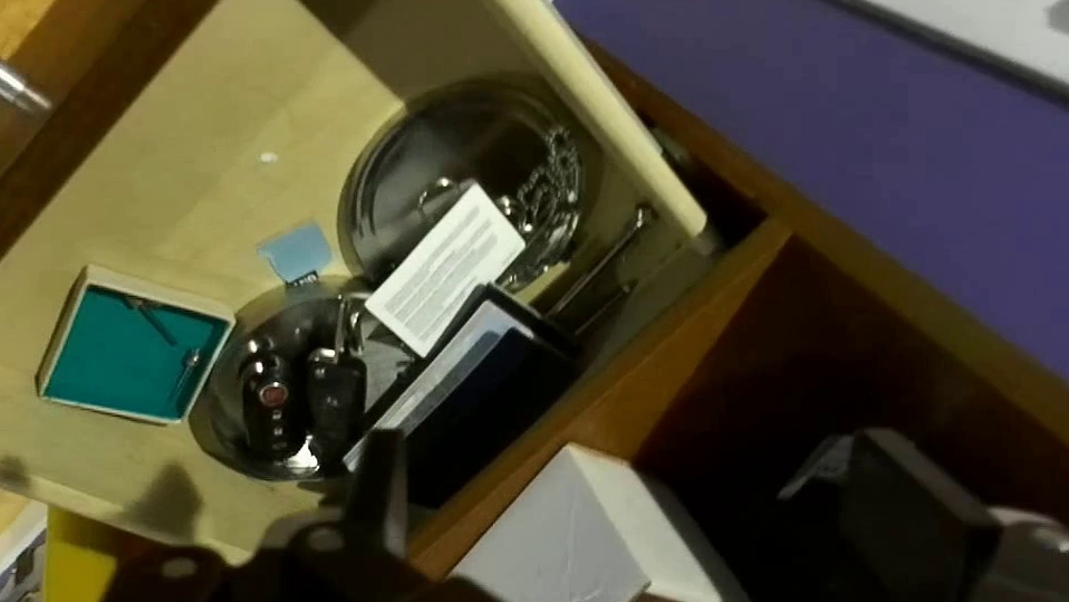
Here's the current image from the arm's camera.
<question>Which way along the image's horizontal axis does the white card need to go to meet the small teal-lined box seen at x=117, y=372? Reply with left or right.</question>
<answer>left</answer>
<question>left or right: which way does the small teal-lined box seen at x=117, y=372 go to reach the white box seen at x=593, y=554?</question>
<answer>right</answer>
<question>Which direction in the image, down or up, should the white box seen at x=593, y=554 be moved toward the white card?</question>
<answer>up</answer>
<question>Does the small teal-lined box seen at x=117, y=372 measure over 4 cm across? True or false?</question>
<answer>true</answer>
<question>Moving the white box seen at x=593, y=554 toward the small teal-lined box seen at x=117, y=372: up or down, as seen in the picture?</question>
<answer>up</answer>
